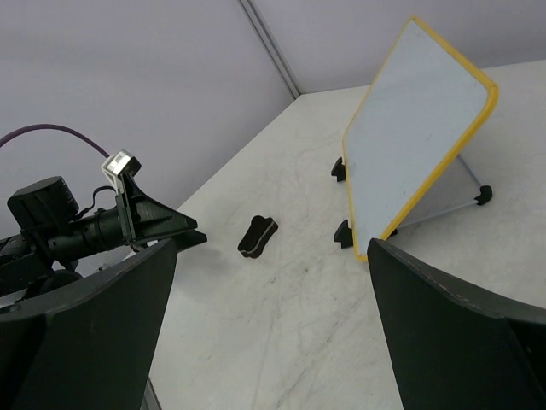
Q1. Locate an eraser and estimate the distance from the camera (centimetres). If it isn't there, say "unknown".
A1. (258, 237), 51.5 cm

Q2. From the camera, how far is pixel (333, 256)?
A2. 42.5 cm

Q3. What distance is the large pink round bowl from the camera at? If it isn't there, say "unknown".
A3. unknown

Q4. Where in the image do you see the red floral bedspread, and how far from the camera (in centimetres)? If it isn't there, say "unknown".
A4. unknown

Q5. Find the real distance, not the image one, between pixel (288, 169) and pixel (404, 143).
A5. 32.8 cm

